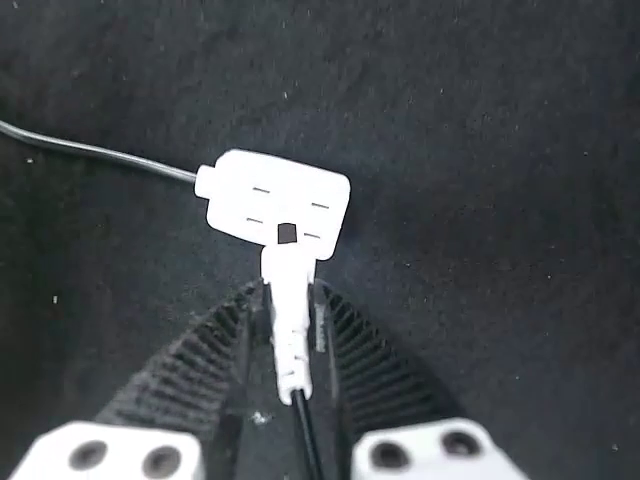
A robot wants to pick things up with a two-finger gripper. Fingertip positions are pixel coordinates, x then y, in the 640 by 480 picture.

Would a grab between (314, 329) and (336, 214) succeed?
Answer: No

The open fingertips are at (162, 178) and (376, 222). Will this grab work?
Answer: Yes

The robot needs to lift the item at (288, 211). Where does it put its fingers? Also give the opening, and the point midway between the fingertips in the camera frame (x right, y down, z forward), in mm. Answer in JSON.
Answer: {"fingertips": [[257, 259], [286, 124]], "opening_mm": 54, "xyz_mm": [-17, -15, 175]}

